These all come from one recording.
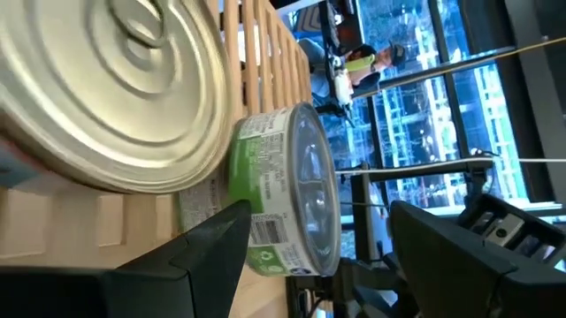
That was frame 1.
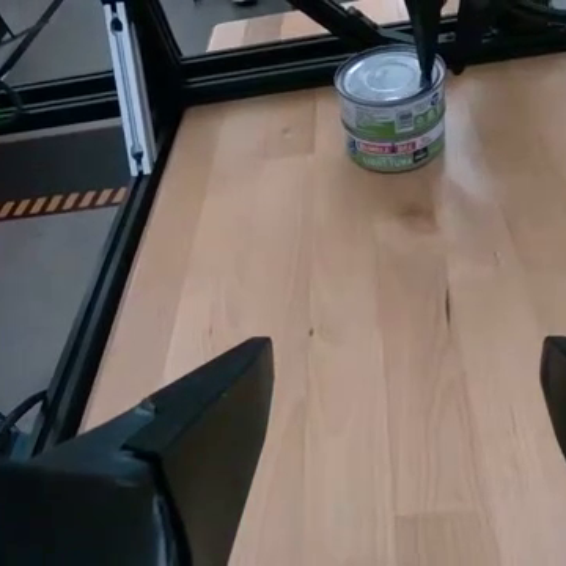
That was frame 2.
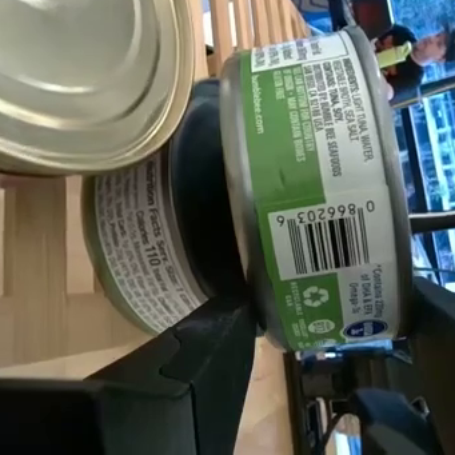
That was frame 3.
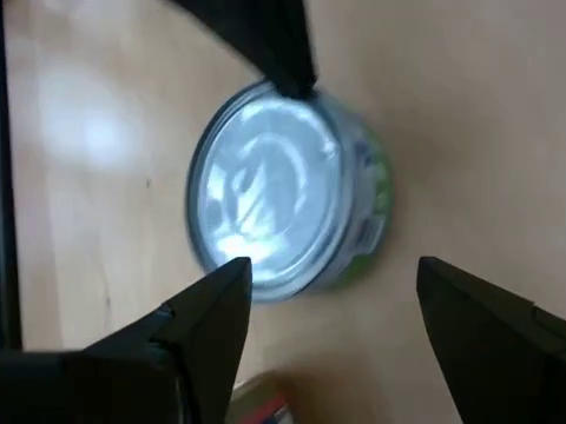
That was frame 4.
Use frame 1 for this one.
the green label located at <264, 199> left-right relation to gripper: Left
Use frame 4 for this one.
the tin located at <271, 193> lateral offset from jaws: 2.0 cm to the left
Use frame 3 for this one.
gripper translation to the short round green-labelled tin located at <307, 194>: 0.4 cm to the left / 3.0 cm up / 1.3 cm back
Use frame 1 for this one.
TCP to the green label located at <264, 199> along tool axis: 0.8 cm
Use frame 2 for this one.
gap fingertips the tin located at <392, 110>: 31.0 cm
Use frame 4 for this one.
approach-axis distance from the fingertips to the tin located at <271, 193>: 4.1 cm
